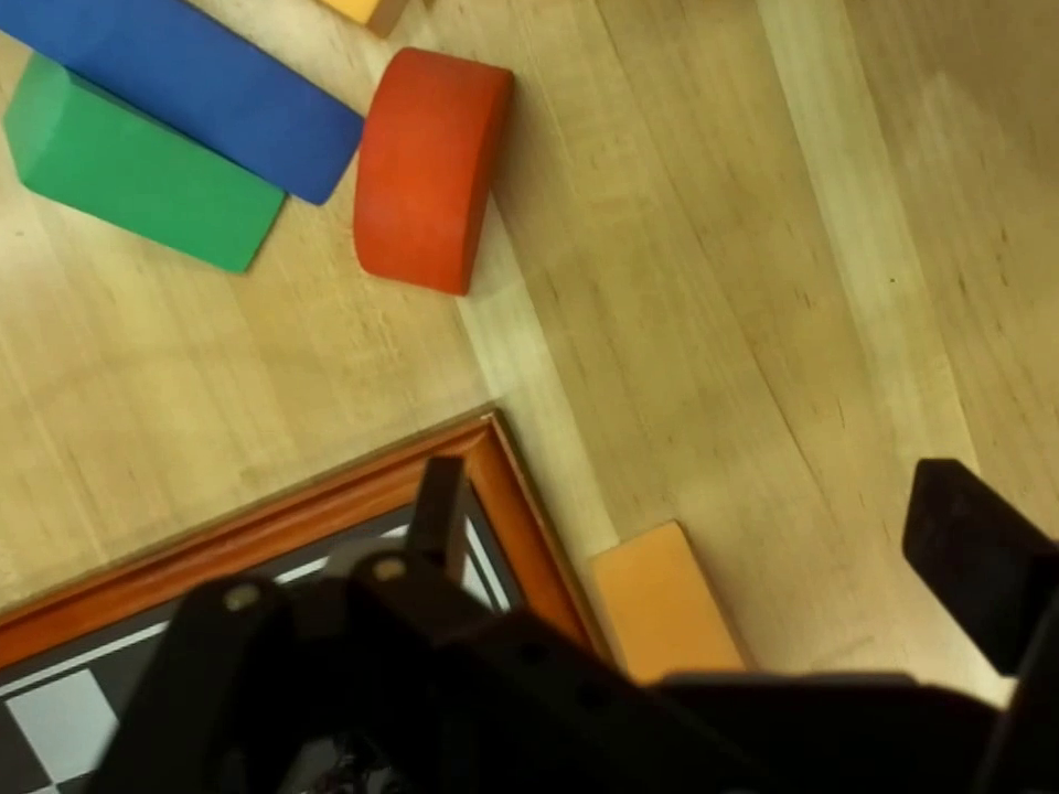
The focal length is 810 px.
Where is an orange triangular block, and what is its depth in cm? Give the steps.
Pixel: (667, 605)
Edge pixels: (612, 640), (713, 591)
Apparent span = √((713 - 612)² + (640 - 591)²) = 112 px
True span ≈ 4.3 cm
Distance from the camera = focal length × true span / apparent span = 810 × 4.3 / 112 = 31.1 cm
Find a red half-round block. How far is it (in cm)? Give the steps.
Pixel: (429, 172)
Edge pixels: (399, 281), (453, 57)
Apparent span = √((453 - 399)² + (281 - 57)²) = 230 px
True span ≈ 7.5 cm
Distance from the camera = focal length × true span / apparent span = 810 × 7.5 / 230 = 26.4 cm
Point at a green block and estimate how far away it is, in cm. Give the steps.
Pixel: (147, 181)
Edge pixels: (106, 221), (161, 123)
Apparent span = √((161 - 106)² + (221 - 123)²) = 112 px
True span ≈ 3.7 cm
Distance from the camera = focal length × true span / apparent span = 810 × 3.7 / 112 = 26.8 cm
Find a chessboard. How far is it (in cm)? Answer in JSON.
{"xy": [196, 556], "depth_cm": 30.9}
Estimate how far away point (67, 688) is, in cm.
31.9
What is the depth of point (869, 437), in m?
0.295
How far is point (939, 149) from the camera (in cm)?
27.4
